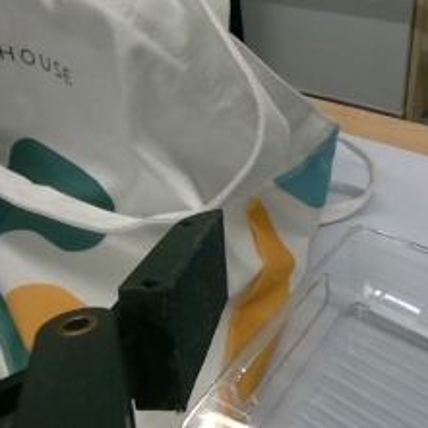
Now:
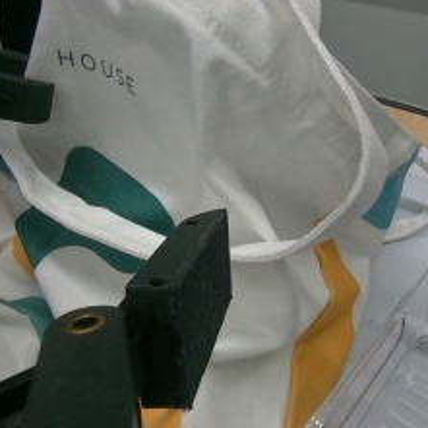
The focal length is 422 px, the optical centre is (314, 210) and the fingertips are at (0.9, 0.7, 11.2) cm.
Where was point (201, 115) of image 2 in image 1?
[126, 96]
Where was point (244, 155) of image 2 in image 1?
[172, 134]
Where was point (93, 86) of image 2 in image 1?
[33, 78]
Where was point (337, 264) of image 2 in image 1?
[272, 239]
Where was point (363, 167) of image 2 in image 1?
[260, 131]
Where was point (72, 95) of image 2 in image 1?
[14, 87]
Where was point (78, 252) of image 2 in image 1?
[25, 235]
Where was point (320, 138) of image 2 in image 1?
[239, 117]
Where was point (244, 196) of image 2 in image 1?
[174, 171]
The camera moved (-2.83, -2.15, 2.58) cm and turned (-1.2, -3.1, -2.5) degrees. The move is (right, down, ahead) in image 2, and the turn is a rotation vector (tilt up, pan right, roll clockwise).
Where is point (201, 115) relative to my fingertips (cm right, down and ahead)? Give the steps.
In image 1: (126, 96)
Lens distortion: small
With the camera's turn undone = (126, 96) rotated by (1.2, 3.1, 2.5) degrees = (157, 82)
Parallax in x = 157 − 201 = -44 px
Pixels from centre = 157 − 314 = -157 px
Depth = (focal length × move right − pixels from centre × move ahead) / parallax = (422 × (-2.83) − (-157) × 2.58) / (-44) = (-1194.26 − (-405.06)) / (-44) = -789.2 / (-44) = 17.9 cm
Right of the camera = (x − centre x) × depth / focal length = (201 − 314) × 17.9 / 422 = -4.8 cm
Down from the camera = (y − centre y) × depth / focal length = (115 − 210) × 17.9 / 422 = -4.0 cm
From the fingertips = (right, down, depth) − fingertips = (-4.8, -4.0, 17.9) − (0.9, 0.7, 11.2) = (-5.7, -4.7, 6.7) cm
Between the fingers? no
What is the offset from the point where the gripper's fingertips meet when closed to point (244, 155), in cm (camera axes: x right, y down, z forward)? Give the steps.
In image 1: (172, 134)
Lens distortion: small
With the camera's turn undone = (172, 134) rotated by (1.2, 3.1, 2.5) degrees = (200, 121)
Parallax in x = 200 − 244 = -44 px
Pixels from centre = 200 − 314 = -114 px
Depth = (focal length × move right − pixels from centre × move ahead) / parallax = (422 × (-2.83) − (-114) × 2.58) / (-44) = (-1194.26 − (-294.12)) / (-44) = -900.14 / (-44) = 20.5 cm
Right of the camera = (x − centre x) × depth / focal length = (244 − 314) × 20.5 / 422 = -3.4 cm
Down from the camera = (y − centre y) × depth / focal length = (155 − 210) × 20.5 / 422 = -2.7 cm
From the fingertips = (right, down, depth) − fingertips = (-3.4, -2.7, 20.5) − (0.9, 0.7, 11.2) = (-4.3, -3.4, 9.3) cm
Between the fingers? no
